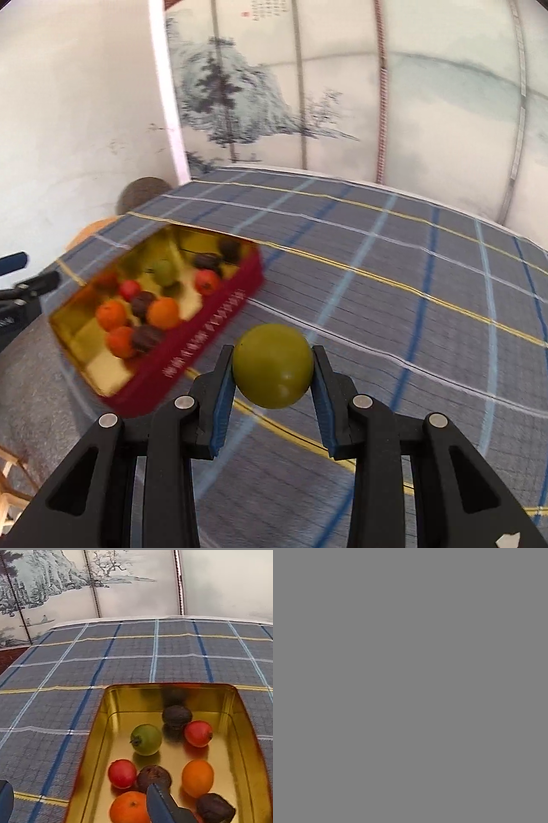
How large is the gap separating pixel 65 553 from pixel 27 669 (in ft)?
2.924

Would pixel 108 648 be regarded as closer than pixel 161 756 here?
No

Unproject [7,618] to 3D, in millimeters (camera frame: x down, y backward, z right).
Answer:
(-464, -1327, -787)

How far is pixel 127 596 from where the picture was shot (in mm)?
1105

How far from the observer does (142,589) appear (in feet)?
3.425

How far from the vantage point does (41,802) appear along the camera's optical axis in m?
0.222

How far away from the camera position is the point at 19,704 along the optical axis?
1.242 feet

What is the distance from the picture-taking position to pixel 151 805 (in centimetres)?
10.2

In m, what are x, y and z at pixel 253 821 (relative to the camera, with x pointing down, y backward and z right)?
(0.123, -0.190, 0.124)

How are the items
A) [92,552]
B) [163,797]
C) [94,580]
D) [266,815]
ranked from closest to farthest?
[163,797], [266,815], [92,552], [94,580]

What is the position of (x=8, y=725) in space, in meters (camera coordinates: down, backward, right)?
(0.059, -0.335, -0.200)

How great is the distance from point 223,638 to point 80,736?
0.405 m

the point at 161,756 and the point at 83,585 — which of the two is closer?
the point at 161,756

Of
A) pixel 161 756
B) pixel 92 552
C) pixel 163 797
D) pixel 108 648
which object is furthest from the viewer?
pixel 92 552

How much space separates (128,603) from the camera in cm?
112.6

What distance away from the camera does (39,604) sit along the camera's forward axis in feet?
4.141

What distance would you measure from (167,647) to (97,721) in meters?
0.293

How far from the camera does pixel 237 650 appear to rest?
48.4 centimetres

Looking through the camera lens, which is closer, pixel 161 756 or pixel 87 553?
pixel 161 756

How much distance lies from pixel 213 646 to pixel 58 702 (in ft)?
1.123

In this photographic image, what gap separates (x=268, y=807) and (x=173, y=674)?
0.283m

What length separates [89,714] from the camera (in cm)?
34.2

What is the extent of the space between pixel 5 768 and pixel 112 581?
1.045 metres
